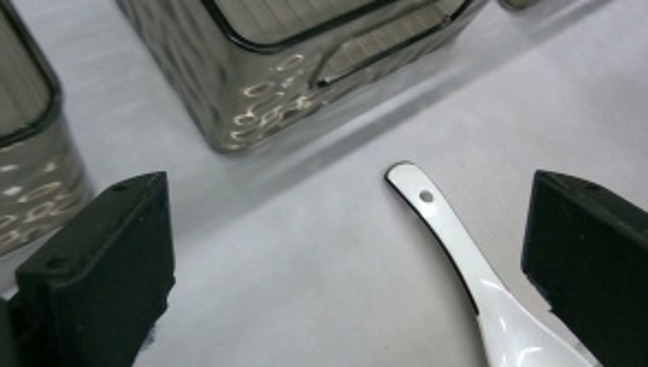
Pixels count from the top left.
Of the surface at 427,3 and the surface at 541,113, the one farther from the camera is the surface at 541,113.
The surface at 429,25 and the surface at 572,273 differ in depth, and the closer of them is the surface at 572,273.
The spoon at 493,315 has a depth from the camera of 0.206 m.
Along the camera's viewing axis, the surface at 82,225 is 0.075 m out.
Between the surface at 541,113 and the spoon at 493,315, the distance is 0.114 m.
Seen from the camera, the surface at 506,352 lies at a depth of 0.202 m.
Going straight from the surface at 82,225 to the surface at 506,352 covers 0.183 m.
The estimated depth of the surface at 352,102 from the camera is 0.222 m.
